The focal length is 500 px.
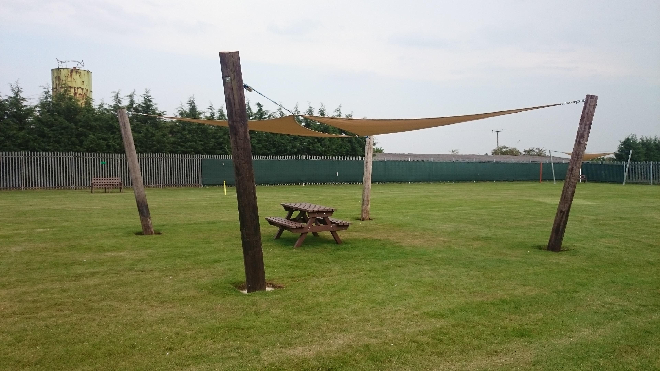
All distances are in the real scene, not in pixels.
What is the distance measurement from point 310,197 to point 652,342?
49.9ft

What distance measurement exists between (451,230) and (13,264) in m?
6.94

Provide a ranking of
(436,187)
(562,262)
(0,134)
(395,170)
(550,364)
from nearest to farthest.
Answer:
(550,364) → (562,262) → (0,134) → (436,187) → (395,170)

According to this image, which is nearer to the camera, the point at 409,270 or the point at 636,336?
the point at 636,336

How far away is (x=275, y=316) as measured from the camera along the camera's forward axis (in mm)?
4195

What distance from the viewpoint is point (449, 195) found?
2056 cm

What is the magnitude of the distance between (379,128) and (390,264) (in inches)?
145

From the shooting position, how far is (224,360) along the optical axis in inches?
130

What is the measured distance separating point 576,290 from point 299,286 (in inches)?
111

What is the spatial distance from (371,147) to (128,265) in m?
6.21

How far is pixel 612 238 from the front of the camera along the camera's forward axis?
27.6 ft

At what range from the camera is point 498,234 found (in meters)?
8.82

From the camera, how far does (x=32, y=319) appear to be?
4.10m

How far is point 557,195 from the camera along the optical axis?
2086cm

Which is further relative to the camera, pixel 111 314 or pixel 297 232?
pixel 297 232

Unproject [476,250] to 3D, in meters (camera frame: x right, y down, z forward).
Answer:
(2.11, 0.94, 7.25)

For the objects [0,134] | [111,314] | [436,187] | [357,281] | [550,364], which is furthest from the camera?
[436,187]

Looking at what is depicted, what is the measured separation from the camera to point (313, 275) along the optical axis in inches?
223

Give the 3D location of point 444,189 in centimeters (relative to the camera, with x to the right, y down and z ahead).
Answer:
(582, 21, 2558)

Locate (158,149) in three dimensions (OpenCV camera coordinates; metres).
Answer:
(-9.25, -1.95, 27.12)

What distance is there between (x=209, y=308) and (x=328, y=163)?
88.4 ft

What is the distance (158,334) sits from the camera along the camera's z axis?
376 centimetres
